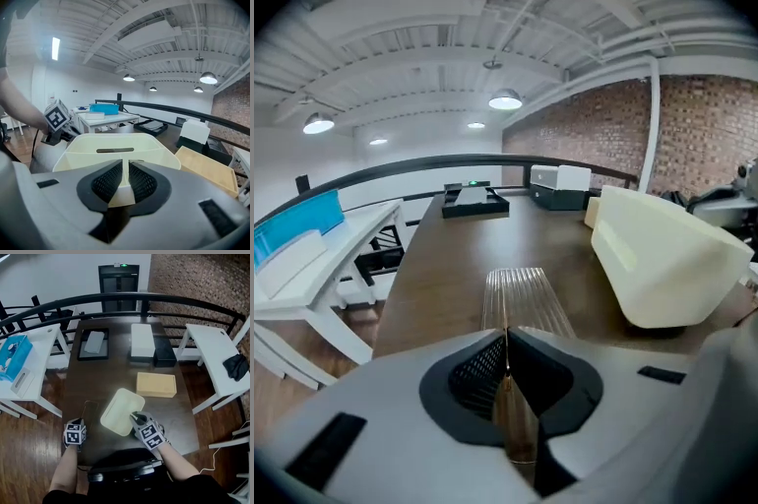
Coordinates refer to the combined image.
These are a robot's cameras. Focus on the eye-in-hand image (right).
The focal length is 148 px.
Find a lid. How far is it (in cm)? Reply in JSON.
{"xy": [515, 292], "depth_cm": 19.3}
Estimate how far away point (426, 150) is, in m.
3.771
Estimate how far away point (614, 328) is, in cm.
14.0
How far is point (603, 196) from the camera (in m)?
0.218
